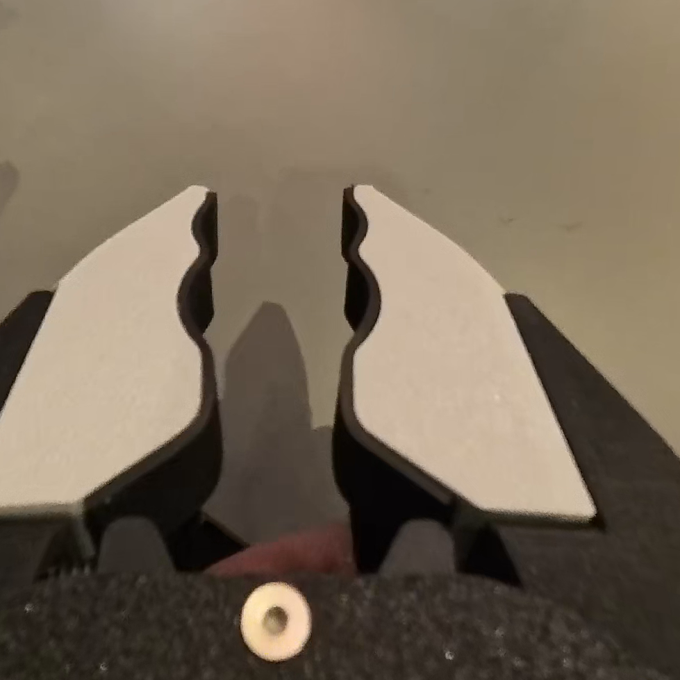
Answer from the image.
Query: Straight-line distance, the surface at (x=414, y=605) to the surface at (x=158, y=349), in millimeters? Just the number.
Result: 47
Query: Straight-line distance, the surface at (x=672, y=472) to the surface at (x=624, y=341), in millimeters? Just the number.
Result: 129
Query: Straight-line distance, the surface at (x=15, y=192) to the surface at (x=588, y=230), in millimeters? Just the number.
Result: 201
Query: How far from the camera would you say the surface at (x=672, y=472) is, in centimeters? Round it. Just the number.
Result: 7
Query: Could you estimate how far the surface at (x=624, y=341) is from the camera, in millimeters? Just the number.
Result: 193
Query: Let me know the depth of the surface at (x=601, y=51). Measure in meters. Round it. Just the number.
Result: 0.24
